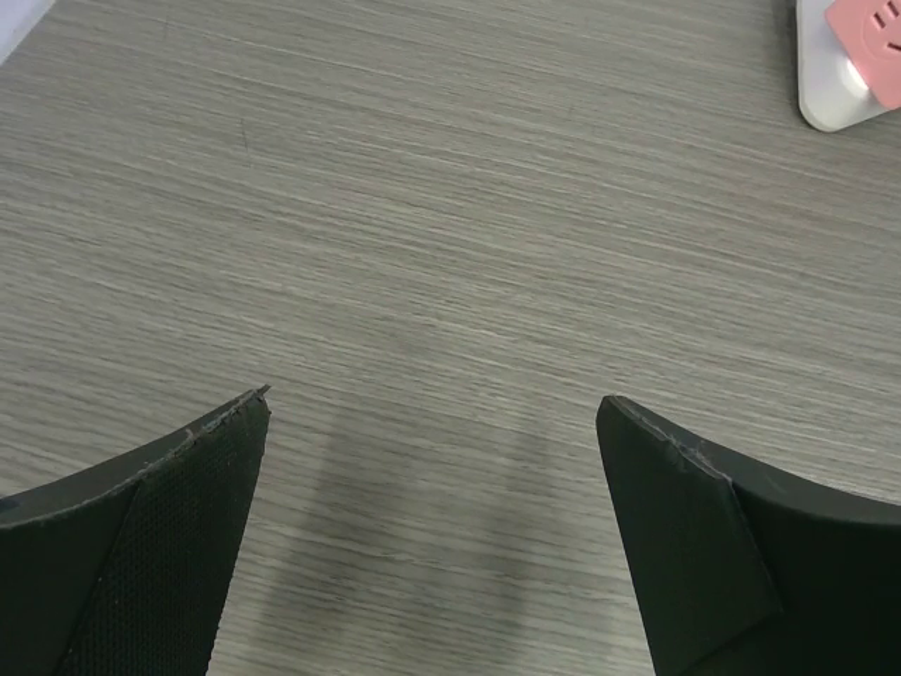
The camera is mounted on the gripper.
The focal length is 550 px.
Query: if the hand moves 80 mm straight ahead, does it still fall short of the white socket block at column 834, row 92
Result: yes
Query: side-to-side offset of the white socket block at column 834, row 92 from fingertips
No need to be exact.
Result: right 193 mm
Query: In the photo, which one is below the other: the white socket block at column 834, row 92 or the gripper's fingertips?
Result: the gripper's fingertips
